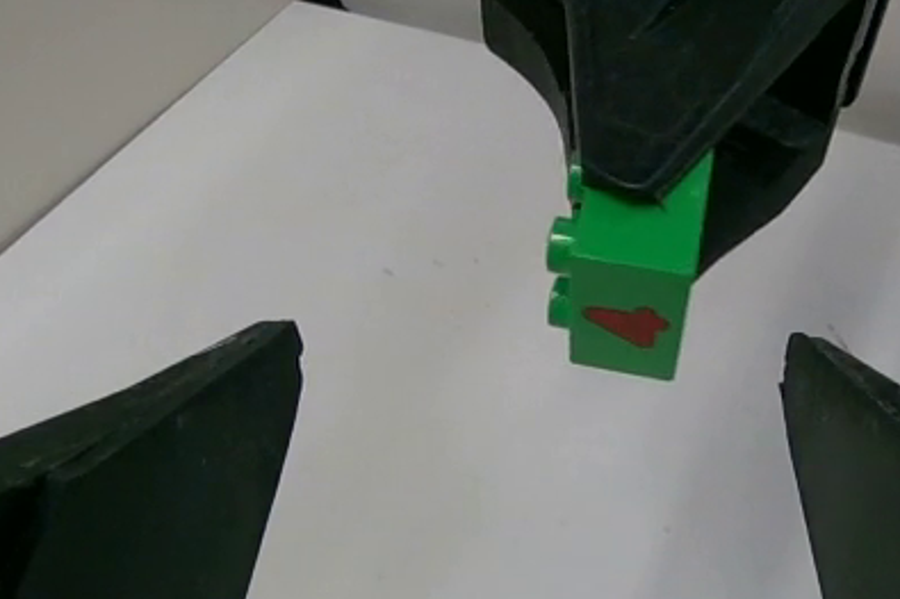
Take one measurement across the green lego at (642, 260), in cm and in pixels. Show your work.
Physical size: about 2.3 cm
Edges: (547, 247), (696, 268)
Size in the image = sqrt((696 - 547)^2 + (268 - 247)^2) = 150 px
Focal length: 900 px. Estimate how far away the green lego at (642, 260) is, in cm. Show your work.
Distance = focal length * physical size / size in the image = 900 * 2.3 / 150 = 13.8 cm
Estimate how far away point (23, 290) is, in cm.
67.0
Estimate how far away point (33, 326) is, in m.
0.646
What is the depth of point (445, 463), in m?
0.561
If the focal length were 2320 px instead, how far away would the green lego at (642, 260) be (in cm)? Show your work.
Distance = focal length * physical size / size in the image = 2320 * 2.3 / 150 = 35.6 cm
